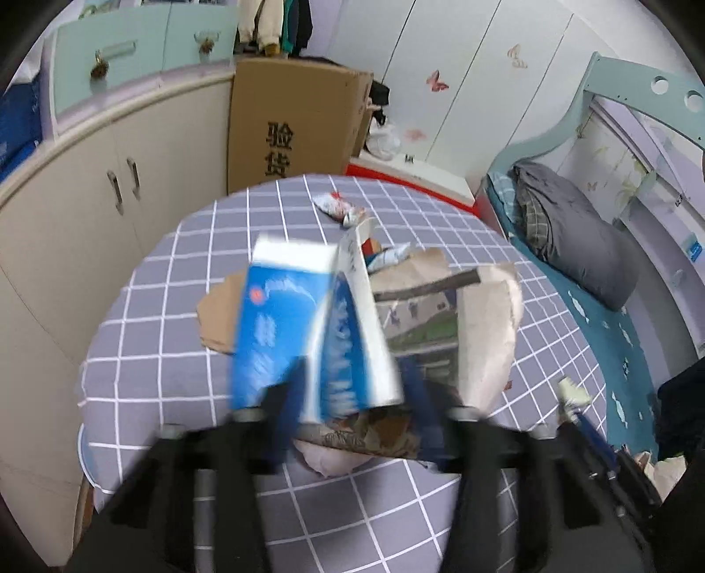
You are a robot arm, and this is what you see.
Need depth of the cardboard box @ (299, 132) from the camera.
788 mm.
Which has the lower depth value, the grey checked tablecloth @ (154, 308) or the grey blanket @ (573, 229)?
The grey checked tablecloth.
Compute the depth of pixel (575, 228) in camera coordinates.
891 mm.
From the camera, how far is the tan paper bag @ (480, 331)?
122 mm.
Need depth of pixel (372, 64) from the camera.
1054 mm.
Which one is more distant from the lens: pixel (256, 199) or pixel (321, 119)?
Pixel (321, 119).
Which object lies further away from the lens, pixel (461, 126) or pixel (568, 318)?
Pixel (461, 126).
